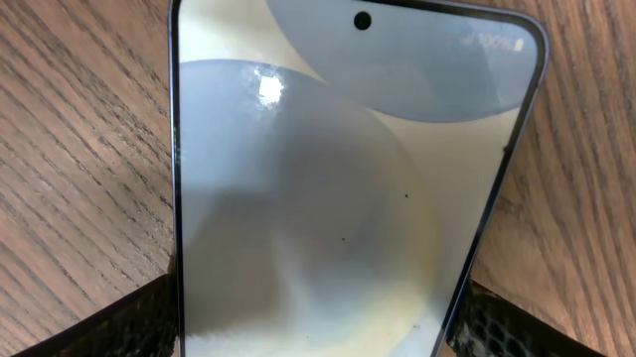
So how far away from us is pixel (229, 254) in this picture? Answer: approximately 8.0cm
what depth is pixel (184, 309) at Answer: approximately 8.8cm
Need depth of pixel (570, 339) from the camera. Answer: approximately 6.1cm
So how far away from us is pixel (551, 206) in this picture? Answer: approximately 8.8cm
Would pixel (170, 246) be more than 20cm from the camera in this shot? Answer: nope
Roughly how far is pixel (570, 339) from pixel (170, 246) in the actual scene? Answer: approximately 9.7cm
